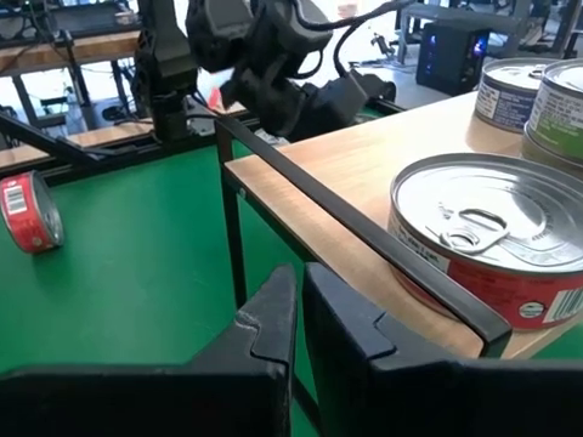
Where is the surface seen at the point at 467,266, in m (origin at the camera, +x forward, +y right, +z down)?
(0.138, 0.059, 0.016)

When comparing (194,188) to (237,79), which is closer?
(237,79)

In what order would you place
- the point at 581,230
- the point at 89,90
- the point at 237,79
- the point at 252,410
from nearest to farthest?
the point at 252,410
the point at 581,230
the point at 237,79
the point at 89,90

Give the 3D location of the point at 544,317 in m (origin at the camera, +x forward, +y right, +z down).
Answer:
(0.139, 0.086, 0.034)

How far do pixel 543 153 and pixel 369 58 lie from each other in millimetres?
3985

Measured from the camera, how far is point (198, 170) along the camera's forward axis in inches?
22.24

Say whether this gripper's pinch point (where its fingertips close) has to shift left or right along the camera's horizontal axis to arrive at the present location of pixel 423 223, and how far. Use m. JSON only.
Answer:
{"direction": "right", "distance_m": 0.046}

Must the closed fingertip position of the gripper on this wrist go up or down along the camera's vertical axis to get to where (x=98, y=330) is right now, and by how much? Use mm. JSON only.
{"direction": "down", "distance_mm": 79}

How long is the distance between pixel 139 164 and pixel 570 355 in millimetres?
553

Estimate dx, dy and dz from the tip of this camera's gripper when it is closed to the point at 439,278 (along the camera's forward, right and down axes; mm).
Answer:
(24, 45, 2)

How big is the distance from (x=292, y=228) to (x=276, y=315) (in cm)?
13.5

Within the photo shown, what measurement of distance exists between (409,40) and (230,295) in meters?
3.90

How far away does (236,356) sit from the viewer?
6.0 cm

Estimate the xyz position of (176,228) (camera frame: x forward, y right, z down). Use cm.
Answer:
(45.2, -13.3, 1.2)

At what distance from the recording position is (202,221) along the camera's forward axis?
0.46 m

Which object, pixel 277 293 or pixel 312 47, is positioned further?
pixel 312 47

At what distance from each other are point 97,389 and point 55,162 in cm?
62.9

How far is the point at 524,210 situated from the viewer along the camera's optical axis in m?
0.16

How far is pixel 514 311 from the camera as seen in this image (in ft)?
0.45

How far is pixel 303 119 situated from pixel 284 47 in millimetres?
75

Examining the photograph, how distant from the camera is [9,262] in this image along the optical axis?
1.326ft

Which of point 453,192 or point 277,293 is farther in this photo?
point 453,192

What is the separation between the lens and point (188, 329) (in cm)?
33.4

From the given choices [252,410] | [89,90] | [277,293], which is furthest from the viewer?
[89,90]

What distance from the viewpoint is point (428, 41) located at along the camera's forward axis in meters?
3.27

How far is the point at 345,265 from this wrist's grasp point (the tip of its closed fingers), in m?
0.08

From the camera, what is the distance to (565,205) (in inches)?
6.37
